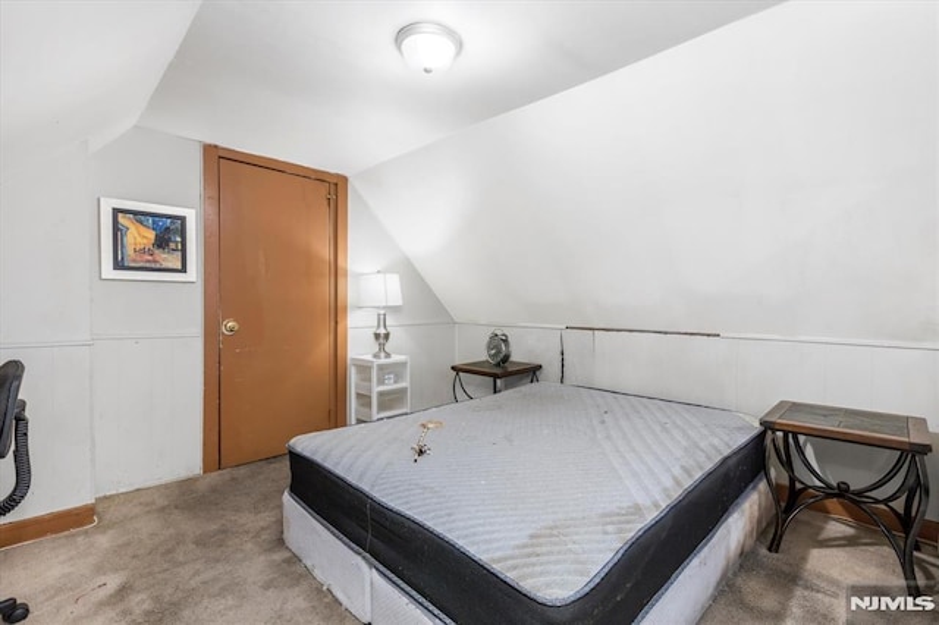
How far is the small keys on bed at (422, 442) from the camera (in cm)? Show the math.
Opposite edges: (433, 420), (414, 462)
Actual span ≈ 19.7 cm
Span in the image = √((433 − 414)² + (462 − 420)²) = 46 px
Focal length ≈ 450 px
Depth = focal length × actual span ÷ span in the image = 450 × 19.7 ÷ 46 = 192.7 cm
